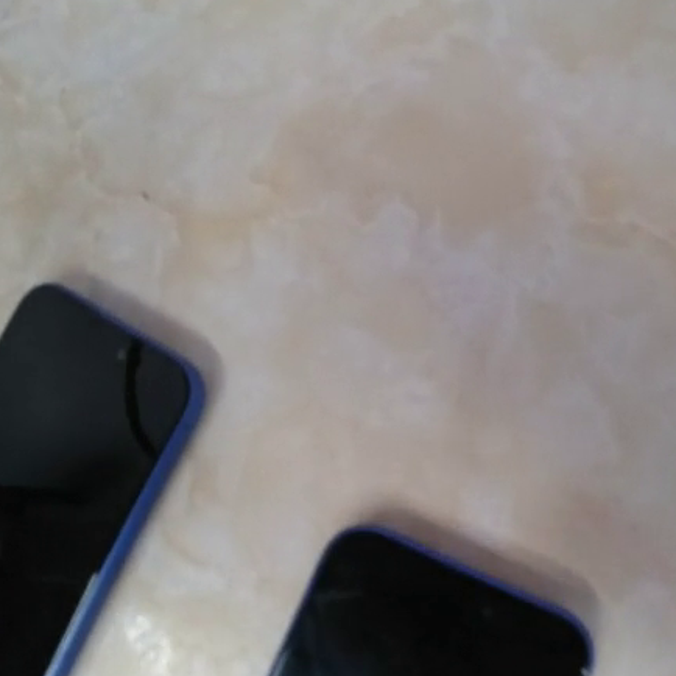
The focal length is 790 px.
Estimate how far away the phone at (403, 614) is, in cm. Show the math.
Real span ≈ 6.6 cm
Opposite edges: (296, 614), (569, 614)
Span in pixels = 569 - 296 = 273 px
Distance from the camera = focal length * real span / span in pixels = 790 * 6.6 / 273 = 19.1 cm
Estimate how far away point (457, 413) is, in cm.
20.6
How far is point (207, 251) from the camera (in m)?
0.23
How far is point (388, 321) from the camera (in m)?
0.22
